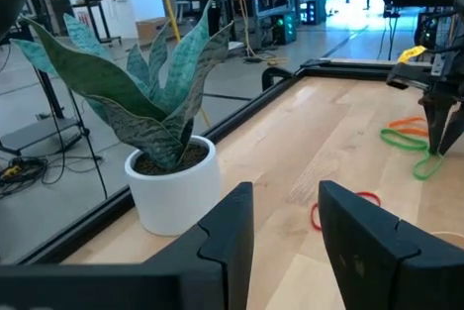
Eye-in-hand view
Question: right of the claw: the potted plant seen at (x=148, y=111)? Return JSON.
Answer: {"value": false}

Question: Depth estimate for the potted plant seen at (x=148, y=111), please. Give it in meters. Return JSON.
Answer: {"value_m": 0.28}

